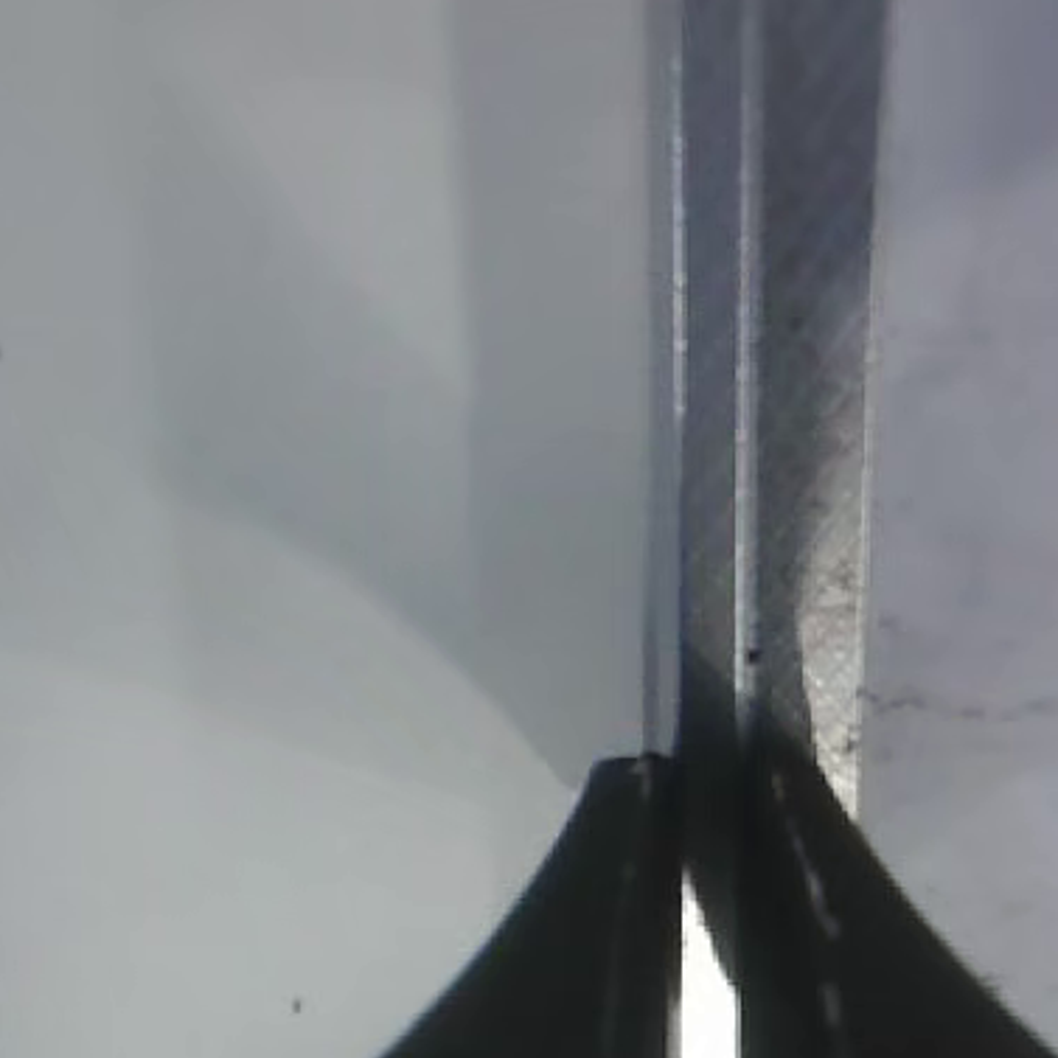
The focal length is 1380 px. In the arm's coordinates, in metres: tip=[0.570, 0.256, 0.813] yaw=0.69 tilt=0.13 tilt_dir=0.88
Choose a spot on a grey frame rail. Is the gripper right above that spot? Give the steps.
Grey frame rail: pixel (767, 374)
Spot straight below the gripper: (702, 850)
Error right in the image ~ 0.005 m
Error up in the image ~ 0.045 m
Image right, in the arm's axes = (cos(yaw), sin(yaw)) = (cos(0.69), sin(0.69)) = (0.771, 0.637)
Image up, in the arm's axes = (-sin(yaw), cos(yaw)) = (-0.637, 0.771)
Move = error right * image right + error up * image up = 0.005 * (0.771, 0.637) + 0.045 * (-0.637, 0.771) = (-0.025, 0.038) m
Target = tip + move = (0.570, 0.256) + (-0.025, 0.038) = (0.545, 0.294) m
Length of the move = sqrt((-0.025)**2 + 0.038**2) = 0.045 m
Lined up (within 0.02 m)? 0.045 >= 0.02, so no
